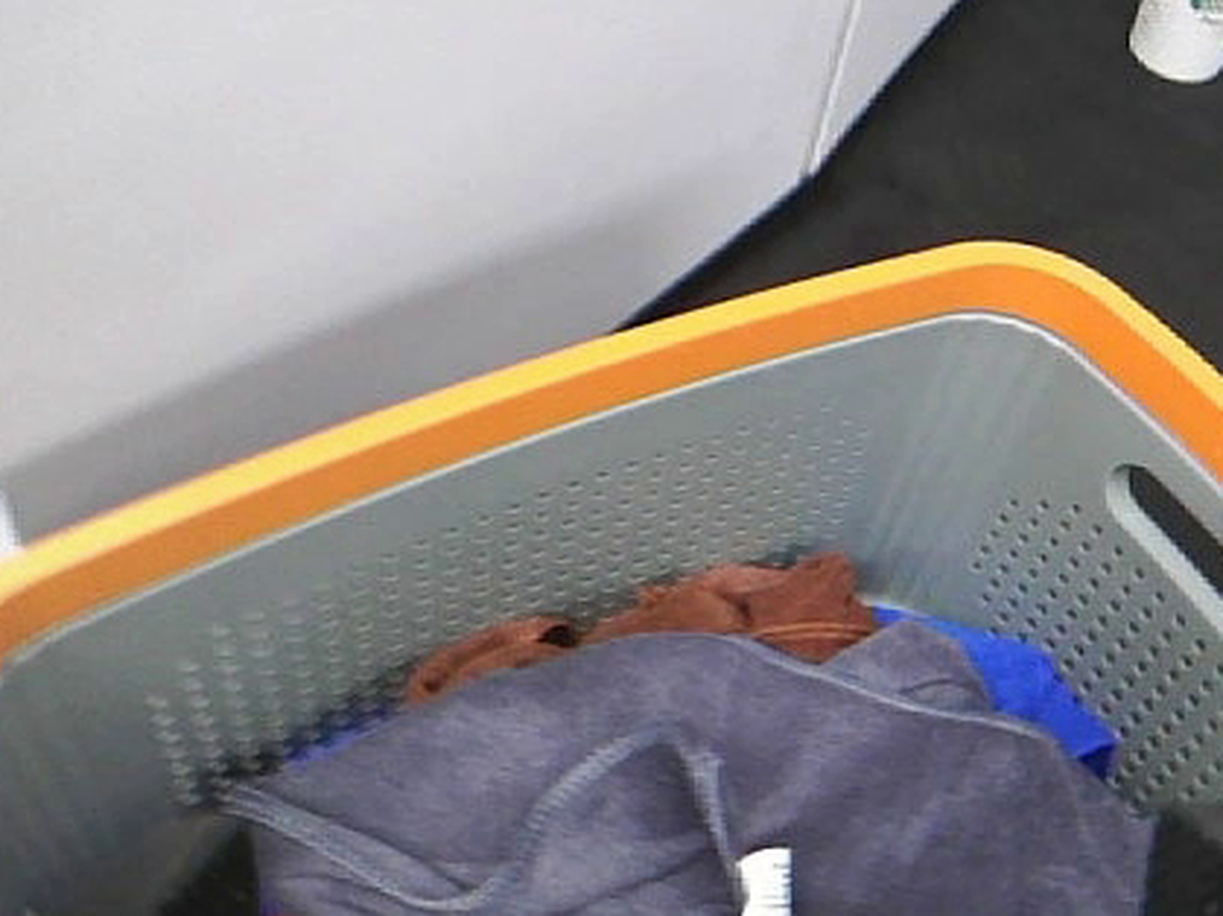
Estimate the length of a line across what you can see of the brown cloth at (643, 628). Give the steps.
Real size ≈ 15.6 cm
Edge pixels: (433, 654), (859, 602)
Apparent size = √((859 − 433)² + (654 − 602)²) = 429 px
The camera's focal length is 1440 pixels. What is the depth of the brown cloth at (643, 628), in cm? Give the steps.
Depth = focal length × real size / apparent size = 1440 × 15.6 / 429 = 52.4 cm
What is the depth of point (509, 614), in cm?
49.3
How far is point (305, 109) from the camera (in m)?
0.403
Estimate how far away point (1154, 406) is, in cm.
45.4
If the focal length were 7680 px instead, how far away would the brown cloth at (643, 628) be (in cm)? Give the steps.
Depth = focal length × real size / apparent size = 7680 × 15.6 / 429 = 279.3 cm
